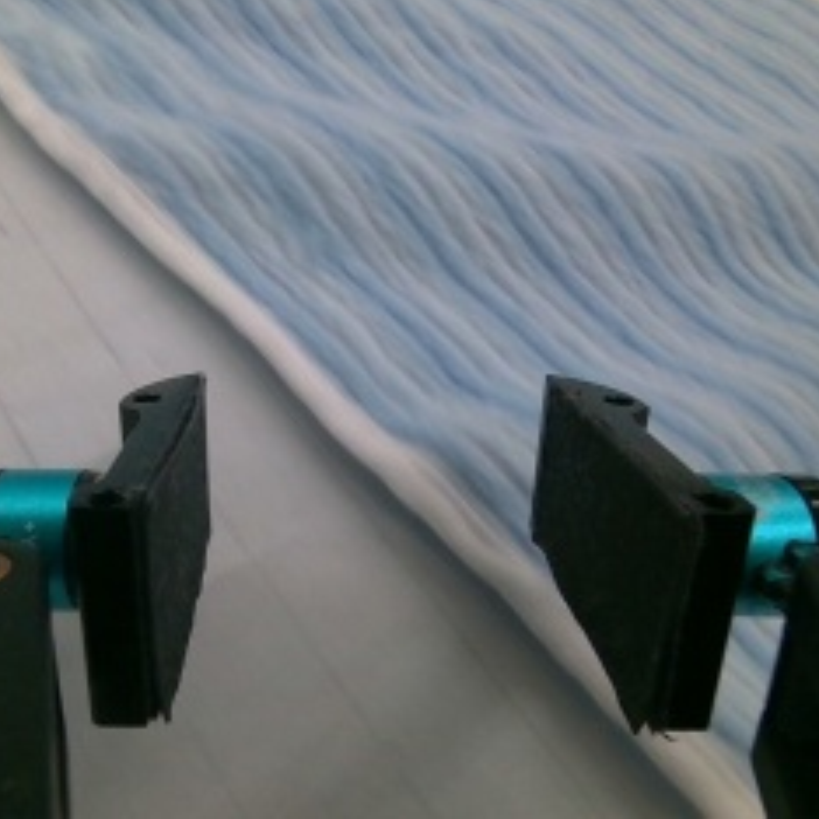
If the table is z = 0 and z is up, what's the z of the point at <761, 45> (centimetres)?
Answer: 0.0cm
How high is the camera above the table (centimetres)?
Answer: 10.8cm
